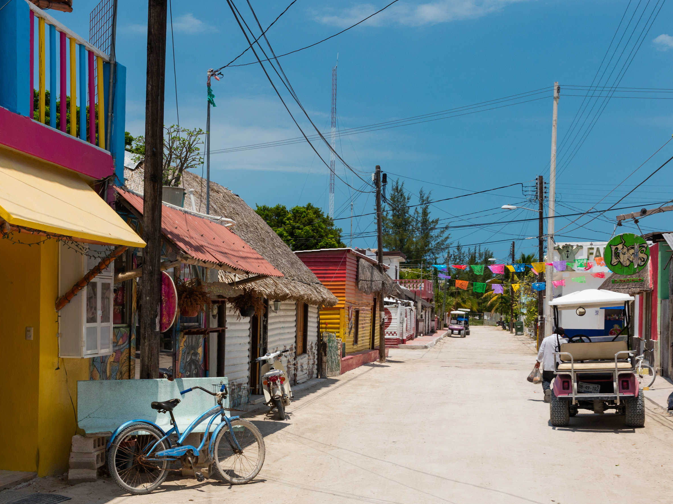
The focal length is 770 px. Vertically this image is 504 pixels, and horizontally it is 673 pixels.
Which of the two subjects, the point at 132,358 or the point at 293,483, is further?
the point at 132,358

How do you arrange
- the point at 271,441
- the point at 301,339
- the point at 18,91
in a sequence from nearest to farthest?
the point at 18,91 < the point at 271,441 < the point at 301,339

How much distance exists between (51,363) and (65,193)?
1.90m

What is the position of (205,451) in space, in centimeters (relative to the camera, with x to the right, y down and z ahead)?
(-155, 237, 913)

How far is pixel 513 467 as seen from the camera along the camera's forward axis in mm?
9450

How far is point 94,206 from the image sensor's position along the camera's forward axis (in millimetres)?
8446

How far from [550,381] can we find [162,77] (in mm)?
10900

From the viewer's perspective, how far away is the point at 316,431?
12332 mm

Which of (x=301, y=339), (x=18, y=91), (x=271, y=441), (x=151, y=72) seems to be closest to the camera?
(x=18, y=91)

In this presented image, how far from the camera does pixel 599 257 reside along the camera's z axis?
1470 inches

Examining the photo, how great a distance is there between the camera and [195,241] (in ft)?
35.5

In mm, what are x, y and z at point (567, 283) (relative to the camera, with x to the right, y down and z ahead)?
(12238, 1660, 40780)

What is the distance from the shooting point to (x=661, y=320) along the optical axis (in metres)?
24.0

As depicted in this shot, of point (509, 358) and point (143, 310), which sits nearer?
point (143, 310)

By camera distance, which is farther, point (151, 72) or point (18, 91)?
point (151, 72)

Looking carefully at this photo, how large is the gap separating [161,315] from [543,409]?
29.2 ft

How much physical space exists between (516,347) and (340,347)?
1928 cm

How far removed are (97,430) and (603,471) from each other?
5971 mm

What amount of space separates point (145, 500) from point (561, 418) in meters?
7.83

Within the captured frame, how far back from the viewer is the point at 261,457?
8756 mm

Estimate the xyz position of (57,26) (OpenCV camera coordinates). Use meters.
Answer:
(-3.11, -2.51, 8.53)

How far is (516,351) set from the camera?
38371 mm

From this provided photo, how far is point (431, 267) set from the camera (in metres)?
67.3
